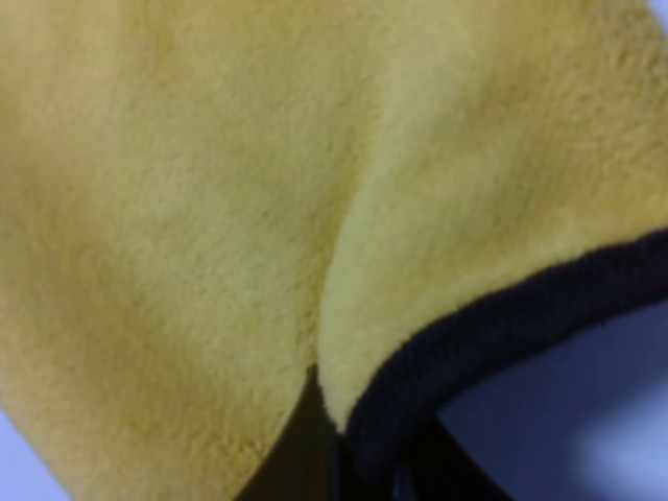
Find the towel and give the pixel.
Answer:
(210, 209)

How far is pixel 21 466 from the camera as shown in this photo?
0.473 feet

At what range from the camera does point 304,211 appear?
0.422ft

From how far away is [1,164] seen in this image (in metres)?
0.15

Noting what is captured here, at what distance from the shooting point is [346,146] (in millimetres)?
127

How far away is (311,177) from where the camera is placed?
12.9 cm
